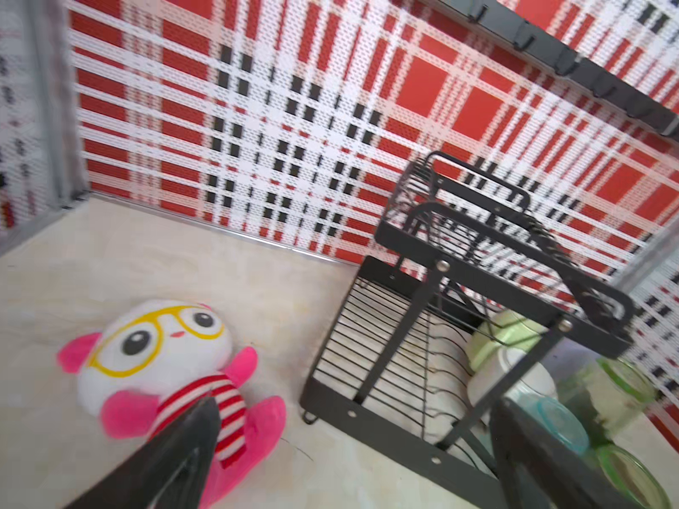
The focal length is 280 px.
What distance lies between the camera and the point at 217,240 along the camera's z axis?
0.524 m

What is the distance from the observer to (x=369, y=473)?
0.313 metres

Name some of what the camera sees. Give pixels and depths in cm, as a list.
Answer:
- rack (394, 436): 30.0 cm

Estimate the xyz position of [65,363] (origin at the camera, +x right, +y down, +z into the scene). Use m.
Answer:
(-0.244, 0.091, 0.266)

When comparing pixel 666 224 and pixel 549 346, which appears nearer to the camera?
pixel 549 346

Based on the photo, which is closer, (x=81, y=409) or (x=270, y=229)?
(x=81, y=409)

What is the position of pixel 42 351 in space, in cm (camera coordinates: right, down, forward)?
(-30.0, 9.2, 30.3)

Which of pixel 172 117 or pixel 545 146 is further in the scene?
pixel 545 146

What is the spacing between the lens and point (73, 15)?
1.333ft

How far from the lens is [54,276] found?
0.372m

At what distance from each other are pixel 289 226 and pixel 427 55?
0.384 meters

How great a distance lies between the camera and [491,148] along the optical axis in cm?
53.3

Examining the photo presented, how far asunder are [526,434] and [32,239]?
57.2 centimetres

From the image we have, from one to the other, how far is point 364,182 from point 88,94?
0.464 meters

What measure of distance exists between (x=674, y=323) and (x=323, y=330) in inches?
30.71

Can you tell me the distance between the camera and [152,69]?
446 millimetres

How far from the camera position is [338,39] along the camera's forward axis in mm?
434

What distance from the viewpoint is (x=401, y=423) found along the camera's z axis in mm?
362
